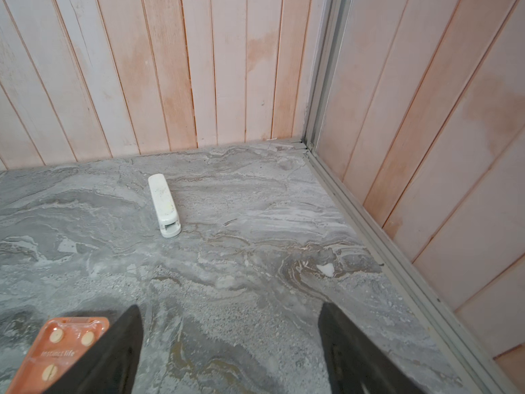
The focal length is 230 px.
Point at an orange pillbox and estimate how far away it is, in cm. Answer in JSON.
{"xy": [59, 349], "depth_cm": 22.2}
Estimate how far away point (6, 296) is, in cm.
28.3
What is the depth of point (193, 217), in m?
0.38
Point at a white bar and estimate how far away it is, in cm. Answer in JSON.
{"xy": [163, 205], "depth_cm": 34.0}
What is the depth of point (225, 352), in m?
0.23
